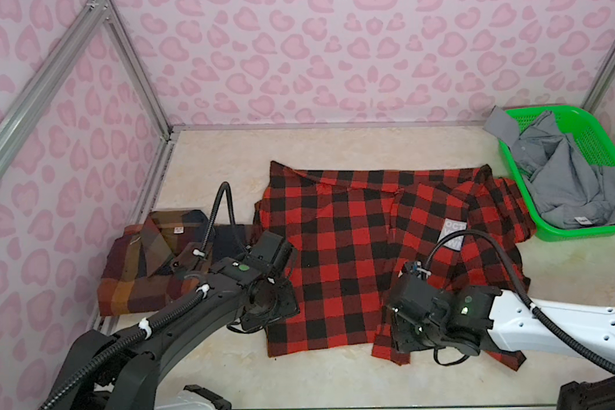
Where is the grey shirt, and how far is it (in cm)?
(572, 191), 104.0 cm
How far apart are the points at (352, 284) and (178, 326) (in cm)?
48.7
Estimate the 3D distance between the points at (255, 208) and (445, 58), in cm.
60.3
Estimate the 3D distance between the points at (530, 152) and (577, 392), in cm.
60.5
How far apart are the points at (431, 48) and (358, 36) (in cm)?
18.2
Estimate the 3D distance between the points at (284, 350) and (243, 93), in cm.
66.5
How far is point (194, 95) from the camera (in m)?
1.18
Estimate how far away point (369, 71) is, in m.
1.13
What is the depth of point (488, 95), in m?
1.20
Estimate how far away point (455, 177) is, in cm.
110.6
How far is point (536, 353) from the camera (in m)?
0.84
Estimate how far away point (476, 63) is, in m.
1.12
